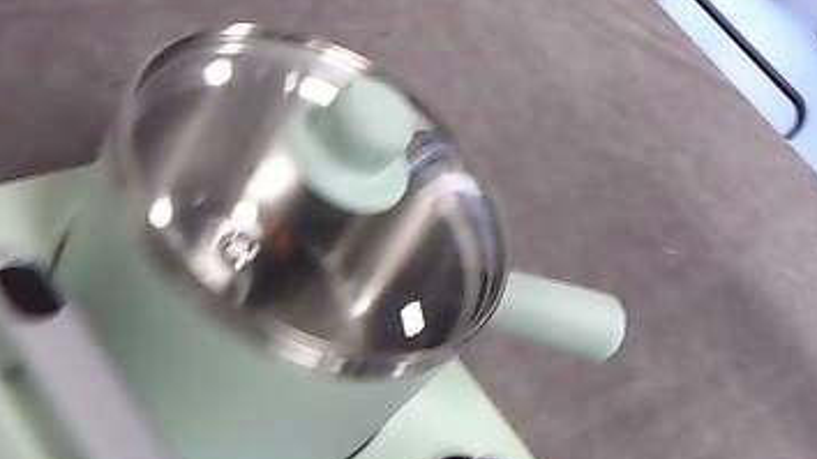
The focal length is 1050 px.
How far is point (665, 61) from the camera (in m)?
0.938
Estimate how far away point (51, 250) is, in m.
0.422
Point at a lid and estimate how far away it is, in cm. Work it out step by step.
Location: (285, 174)
Opposite edges: (153, 58), (462, 339)
Size in pixels = sqrt((462 - 153)^2 + (339 - 58)^2) = 418 px
Actual size: about 15.2 cm
Distance = focal length * actual size / size in pixels = 1050 * 15.2 / 418 = 38.2 cm
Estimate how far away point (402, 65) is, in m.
0.731
